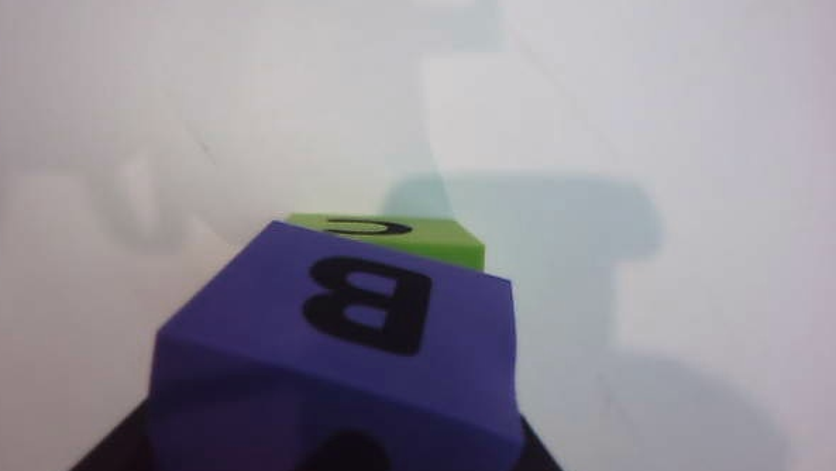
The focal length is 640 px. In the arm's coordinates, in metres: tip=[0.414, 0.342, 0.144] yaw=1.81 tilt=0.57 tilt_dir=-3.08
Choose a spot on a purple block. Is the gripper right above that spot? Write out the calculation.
Purple block: pixel (339, 368)
Spot straight below the gripper: (333, 412)
Gap right in the image ≈ 0.001 m
Gap up in the image ≈ 0.011 m
Image right, in the arm's axes = (cos(yaw), sin(yaw)) = (cos(1.81), sin(1.81)) = (-0.237, 0.972)
Image up, in the arm's axes = (-sin(yaw), cos(yaw)) = (-0.972, -0.237)
Move = gap right × image right + gap up × image up = 0.001 × (-0.237, 0.972) + 0.011 × (-0.972, -0.237) = (-0.011, -0.002) m
Target = tip + move = (0.414, 0.342) + (-0.011, -0.002) = (0.403, 0.340) m
Length of the move = √((-0.011)² + (-0.002)²) = 0.011 m
Lined up (within 0.02 m)? 0.011 < 0.02, so yes
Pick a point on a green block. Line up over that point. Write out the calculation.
Green block: pixel (436, 239)
Spot straight below the gripper: (333, 412)
Gap right in the image ≈ 0.025 m
Gap up in the image ≈ 0.020 m
Image right, in the arm's axes = (cos(yaw), sin(yaw)) = (cos(1.81), sin(1.81)) = (-0.237, 0.972)
Image up, in the arm's axes = (-sin(yaw), cos(yaw)) = (-0.972, -0.237)
Move = gap right × image right + gap up × image up = 0.025 × (-0.237, 0.972) + 0.020 × (-0.972, -0.237) = (-0.025, 0.020) m
Target = tip + move = (0.414, 0.342) + (-0.025, 0.020) = (0.389, 0.362) m
Length of the move = √((-0.025)² + 0.020²) = 0.032 m
Lined up already (within 0.02 m)? 0.032 ≥ 0.02, so no
